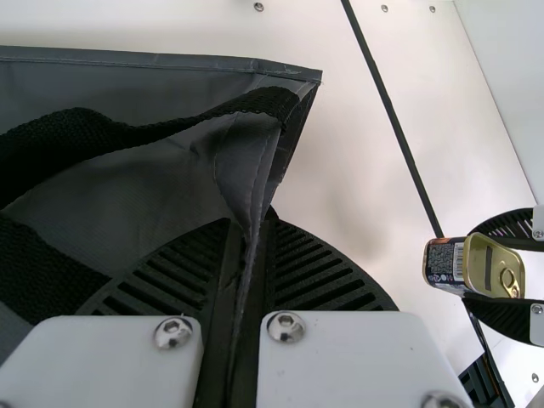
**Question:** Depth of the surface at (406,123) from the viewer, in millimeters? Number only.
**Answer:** 517

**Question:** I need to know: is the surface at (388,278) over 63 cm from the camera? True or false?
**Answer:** False.

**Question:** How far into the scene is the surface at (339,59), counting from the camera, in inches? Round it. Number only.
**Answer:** 19

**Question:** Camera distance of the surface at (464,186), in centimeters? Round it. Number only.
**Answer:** 55

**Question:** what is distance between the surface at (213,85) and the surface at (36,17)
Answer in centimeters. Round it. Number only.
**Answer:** 18

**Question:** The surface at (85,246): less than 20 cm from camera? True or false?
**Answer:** False.

